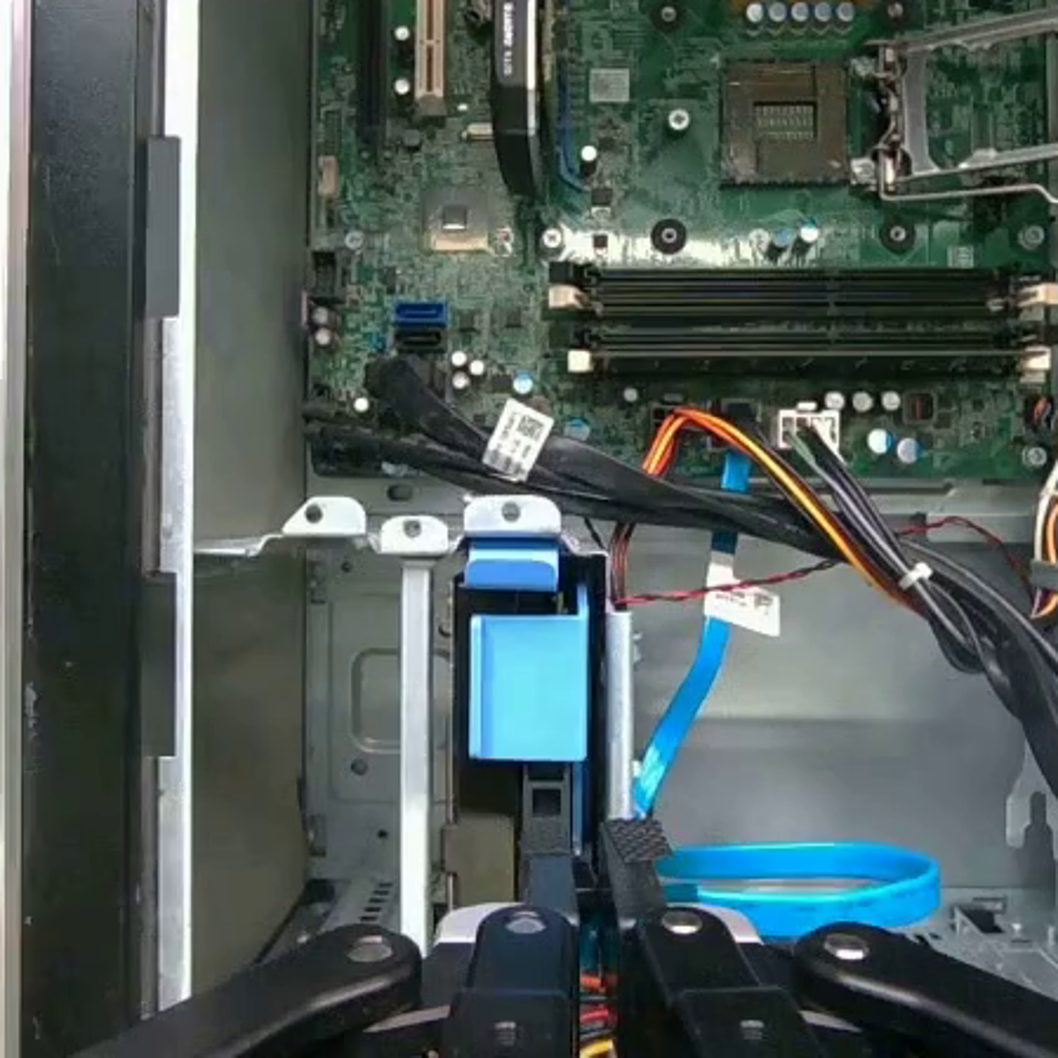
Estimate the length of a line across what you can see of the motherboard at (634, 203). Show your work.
Actual span ≈ 24.2 cm
Edge pixels: (312, 203), (1049, 203)
Span in pixels = 1049 − 312 = 737 px
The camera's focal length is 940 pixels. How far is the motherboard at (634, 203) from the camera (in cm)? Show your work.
Distance from the camera = focal length × actual span / span in pixels = 940 × 24.2 / 737 = 30.9 cm
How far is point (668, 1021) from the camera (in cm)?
9.4
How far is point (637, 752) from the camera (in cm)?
32.2
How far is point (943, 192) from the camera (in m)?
0.303
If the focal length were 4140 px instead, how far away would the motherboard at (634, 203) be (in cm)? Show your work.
Distance from the camera = focal length × actual span / span in pixels = 4140 × 24.2 / 737 = 135.9 cm
